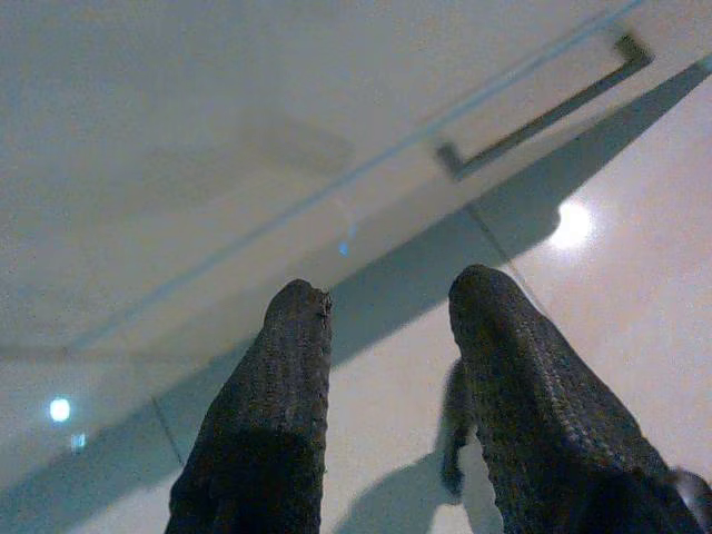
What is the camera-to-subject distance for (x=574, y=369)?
67 millimetres

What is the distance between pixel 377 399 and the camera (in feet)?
2.101

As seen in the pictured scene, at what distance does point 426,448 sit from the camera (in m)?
0.614

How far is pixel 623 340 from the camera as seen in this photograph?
1.986 ft

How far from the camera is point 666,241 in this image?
62.5 centimetres

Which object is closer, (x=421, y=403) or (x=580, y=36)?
(x=580, y=36)

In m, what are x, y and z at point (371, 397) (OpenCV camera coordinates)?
(0.014, 0.188, 0.643)

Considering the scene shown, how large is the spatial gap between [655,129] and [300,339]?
0.760 m

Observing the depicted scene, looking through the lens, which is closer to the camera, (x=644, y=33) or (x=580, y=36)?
(x=580, y=36)

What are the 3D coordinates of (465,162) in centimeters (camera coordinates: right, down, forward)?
(9.5, -9.3, 40.5)

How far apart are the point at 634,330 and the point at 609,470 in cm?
65.0

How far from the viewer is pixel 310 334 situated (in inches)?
3.15

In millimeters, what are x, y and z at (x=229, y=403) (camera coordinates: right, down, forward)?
(-19, 20, 66)

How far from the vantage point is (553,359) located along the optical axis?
0.222ft

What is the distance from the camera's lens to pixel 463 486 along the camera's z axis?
0.593 meters

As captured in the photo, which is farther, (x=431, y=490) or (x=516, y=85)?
(x=431, y=490)

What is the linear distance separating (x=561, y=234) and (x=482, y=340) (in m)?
0.631

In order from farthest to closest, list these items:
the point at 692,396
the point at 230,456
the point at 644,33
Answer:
the point at 692,396 → the point at 644,33 → the point at 230,456

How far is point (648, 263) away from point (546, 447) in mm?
676

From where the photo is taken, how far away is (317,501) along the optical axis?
0.071 m

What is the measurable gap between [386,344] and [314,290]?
57.2 centimetres

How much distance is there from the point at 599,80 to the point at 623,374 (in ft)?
1.298

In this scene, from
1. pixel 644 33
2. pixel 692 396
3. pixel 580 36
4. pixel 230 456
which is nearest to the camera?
pixel 230 456
